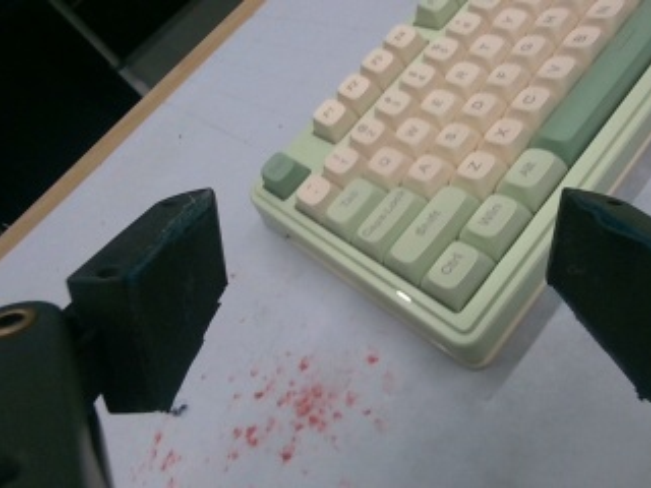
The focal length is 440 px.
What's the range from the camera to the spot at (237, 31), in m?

0.427

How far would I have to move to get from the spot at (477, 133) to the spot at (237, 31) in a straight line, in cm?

32.8

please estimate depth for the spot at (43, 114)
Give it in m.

1.504

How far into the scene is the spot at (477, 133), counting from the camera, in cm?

18.0

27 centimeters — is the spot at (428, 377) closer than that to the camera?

Yes

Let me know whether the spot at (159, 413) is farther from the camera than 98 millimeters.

Yes

